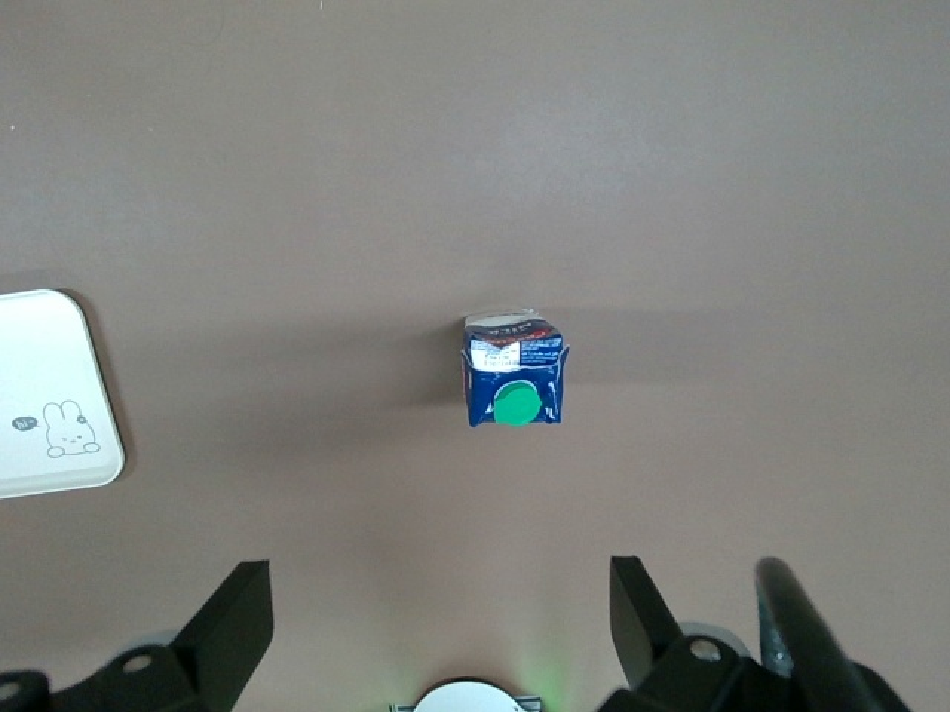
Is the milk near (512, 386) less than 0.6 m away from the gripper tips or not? Yes
